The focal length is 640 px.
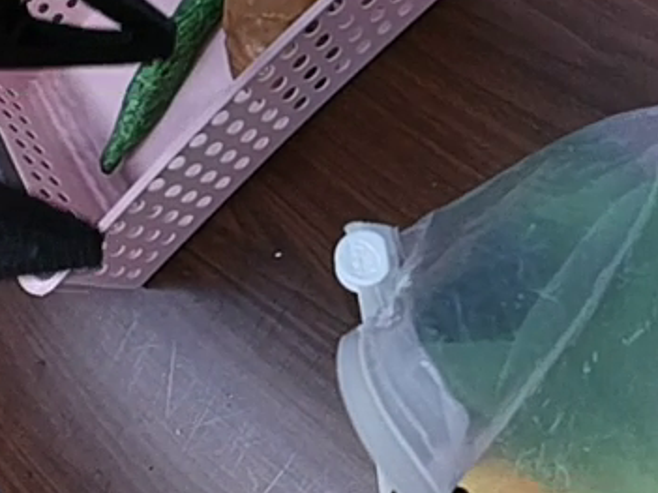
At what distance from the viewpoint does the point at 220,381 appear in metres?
0.347

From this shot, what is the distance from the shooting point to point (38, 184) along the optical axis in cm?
36.0

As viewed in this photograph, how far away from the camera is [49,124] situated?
0.413m

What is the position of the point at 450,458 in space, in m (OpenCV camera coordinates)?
(0.016, 0.030, 0.086)

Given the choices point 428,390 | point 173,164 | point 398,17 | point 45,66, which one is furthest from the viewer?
point 398,17

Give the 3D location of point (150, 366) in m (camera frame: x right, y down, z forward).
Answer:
(-0.106, 0.071, 0.364)

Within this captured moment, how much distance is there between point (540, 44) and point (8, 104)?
34.5cm

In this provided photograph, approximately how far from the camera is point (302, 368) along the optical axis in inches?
13.02

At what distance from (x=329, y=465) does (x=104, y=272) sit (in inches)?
6.04

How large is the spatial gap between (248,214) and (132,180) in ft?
0.283

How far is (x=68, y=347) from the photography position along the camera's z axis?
388 mm

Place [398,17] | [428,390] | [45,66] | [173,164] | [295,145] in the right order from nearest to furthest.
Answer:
[428,390] → [45,66] → [173,164] → [398,17] → [295,145]

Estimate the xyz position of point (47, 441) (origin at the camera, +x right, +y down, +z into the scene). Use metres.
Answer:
(-0.189, 0.131, 0.386)

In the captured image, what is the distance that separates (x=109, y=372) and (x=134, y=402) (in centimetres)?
2.5

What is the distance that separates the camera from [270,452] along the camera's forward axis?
33.1 centimetres

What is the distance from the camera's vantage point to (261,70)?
0.273m

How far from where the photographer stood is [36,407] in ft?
1.287

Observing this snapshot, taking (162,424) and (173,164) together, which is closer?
(173,164)

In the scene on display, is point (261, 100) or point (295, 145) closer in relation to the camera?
point (261, 100)

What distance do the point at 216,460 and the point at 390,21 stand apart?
25.6 cm

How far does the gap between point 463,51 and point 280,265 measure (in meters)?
0.151

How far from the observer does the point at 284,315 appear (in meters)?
0.338

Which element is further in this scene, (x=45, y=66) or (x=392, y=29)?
(x=392, y=29)
